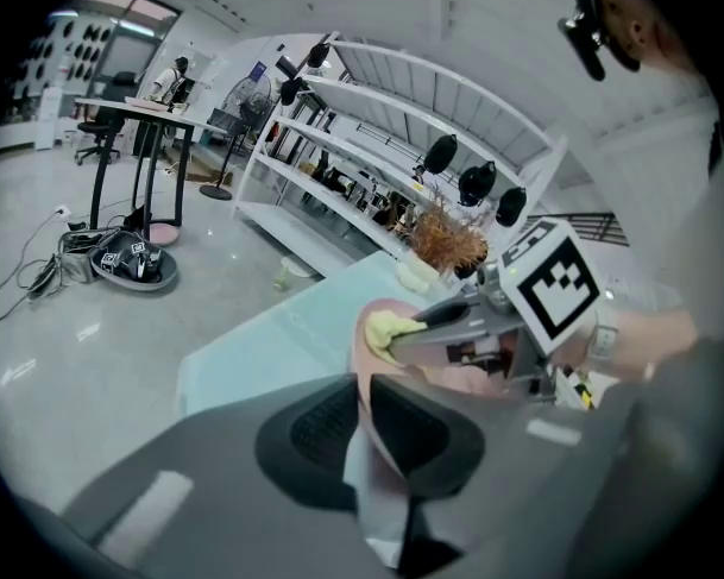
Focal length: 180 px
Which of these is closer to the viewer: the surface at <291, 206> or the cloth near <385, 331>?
The cloth near <385, 331>.

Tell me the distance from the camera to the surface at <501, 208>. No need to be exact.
84 centimeters.

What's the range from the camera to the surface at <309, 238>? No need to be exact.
164 centimeters.

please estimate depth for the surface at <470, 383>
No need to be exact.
22 centimeters.

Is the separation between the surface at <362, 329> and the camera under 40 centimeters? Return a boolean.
True

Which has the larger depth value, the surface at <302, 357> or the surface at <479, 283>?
The surface at <479, 283>.

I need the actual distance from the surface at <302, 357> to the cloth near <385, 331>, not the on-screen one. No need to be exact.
8 centimeters.

